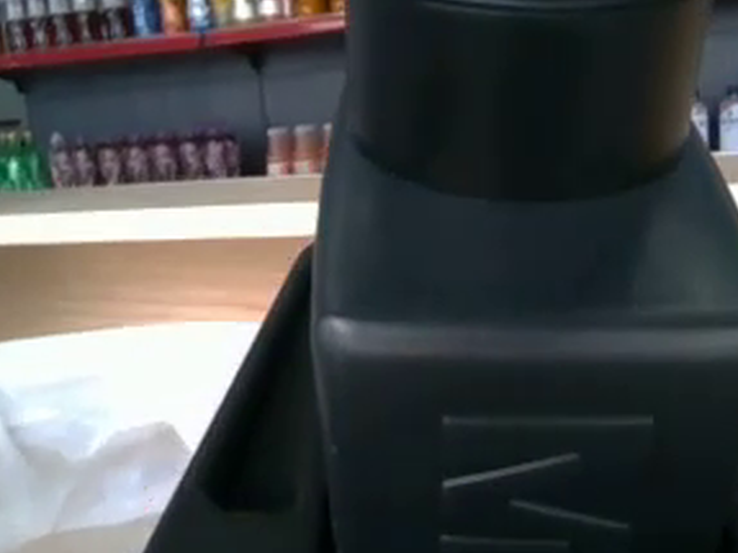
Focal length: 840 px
The image puts pixel 1,279 at a depth of 681 mm.
The image puts pixel 641,45 at a depth of 62 mm.
The image puts pixel 68,99 at a depth of 2058 mm.
The image puts pixel 168,75 at a depth of 1970 mm.
The image puts pixel 19,42 at a depth of 1843 mm.
The image puts pixel 569,402 at a depth of 61 mm.
Between pixel 1,279 and pixel 253,438, the distance is 653 mm.
From pixel 569,402 to pixel 68,99 it is 2167 mm.
